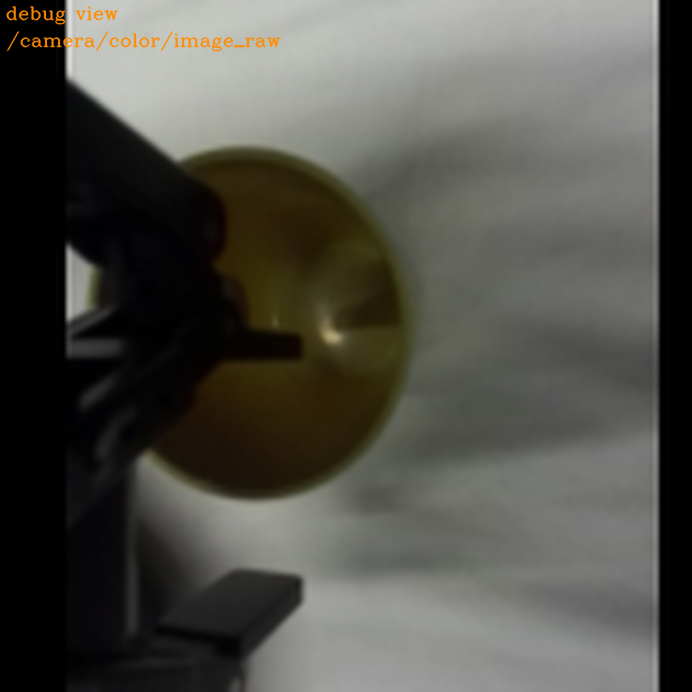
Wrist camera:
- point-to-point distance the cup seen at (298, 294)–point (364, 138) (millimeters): 58
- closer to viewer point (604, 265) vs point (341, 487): point (604, 265)
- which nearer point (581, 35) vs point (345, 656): point (581, 35)
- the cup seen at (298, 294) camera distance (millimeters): 185
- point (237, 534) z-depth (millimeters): 219
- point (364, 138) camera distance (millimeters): 196
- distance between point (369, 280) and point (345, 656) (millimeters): 142
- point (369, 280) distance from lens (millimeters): 184
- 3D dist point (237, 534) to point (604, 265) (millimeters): 163
